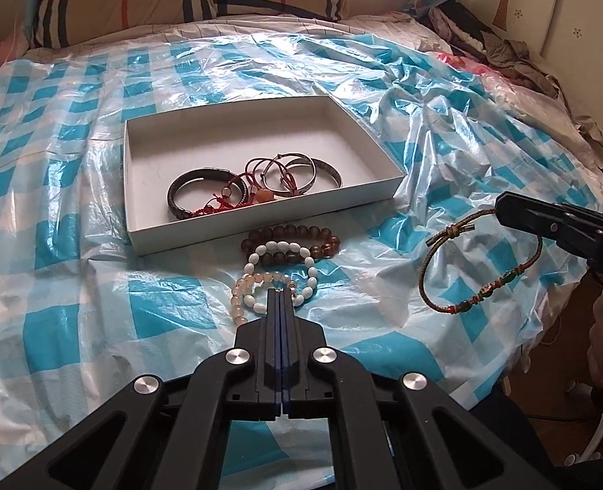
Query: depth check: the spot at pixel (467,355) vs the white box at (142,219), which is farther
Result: the white box at (142,219)
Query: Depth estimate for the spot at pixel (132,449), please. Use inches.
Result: 1.6 in
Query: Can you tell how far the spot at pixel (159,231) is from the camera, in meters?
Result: 0.213 m
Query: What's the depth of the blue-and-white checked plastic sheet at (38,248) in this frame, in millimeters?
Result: 198 mm
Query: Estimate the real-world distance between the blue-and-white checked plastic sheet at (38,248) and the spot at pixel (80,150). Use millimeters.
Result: 160 mm
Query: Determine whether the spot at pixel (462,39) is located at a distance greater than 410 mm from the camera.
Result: yes
